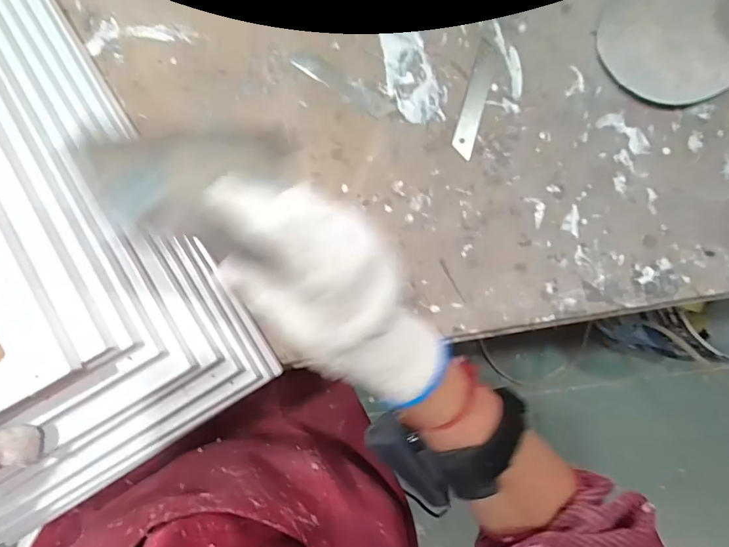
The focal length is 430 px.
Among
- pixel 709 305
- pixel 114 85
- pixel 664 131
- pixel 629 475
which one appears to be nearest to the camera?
pixel 114 85

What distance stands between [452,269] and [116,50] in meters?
0.344

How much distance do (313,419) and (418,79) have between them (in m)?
0.381

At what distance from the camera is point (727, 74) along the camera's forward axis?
388 millimetres

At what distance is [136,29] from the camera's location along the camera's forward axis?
359 millimetres

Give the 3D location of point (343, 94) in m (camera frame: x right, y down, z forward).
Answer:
(-0.019, -0.153, 0.369)

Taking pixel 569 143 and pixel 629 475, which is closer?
pixel 569 143

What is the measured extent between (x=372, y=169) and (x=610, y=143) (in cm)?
20.0

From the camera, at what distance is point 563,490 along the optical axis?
26.9 centimetres

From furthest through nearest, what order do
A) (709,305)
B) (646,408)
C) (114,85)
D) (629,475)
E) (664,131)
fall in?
(629,475) → (646,408) → (709,305) → (664,131) → (114,85)

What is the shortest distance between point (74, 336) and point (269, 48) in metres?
0.279

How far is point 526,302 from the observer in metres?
0.371

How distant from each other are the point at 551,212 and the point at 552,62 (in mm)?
129

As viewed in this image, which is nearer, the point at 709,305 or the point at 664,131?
the point at 664,131

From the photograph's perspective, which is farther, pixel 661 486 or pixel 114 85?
pixel 661 486

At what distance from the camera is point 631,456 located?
4.200 feet

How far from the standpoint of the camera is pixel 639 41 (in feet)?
1.285

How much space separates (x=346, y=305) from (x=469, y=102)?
249mm

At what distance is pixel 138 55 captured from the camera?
14.10 inches

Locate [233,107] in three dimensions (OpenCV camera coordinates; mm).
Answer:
(-114, -142, 361)

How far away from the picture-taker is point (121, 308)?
259 mm

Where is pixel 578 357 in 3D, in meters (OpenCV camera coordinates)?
(0.550, 0.220, 1.192)

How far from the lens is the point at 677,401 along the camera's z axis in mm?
1114
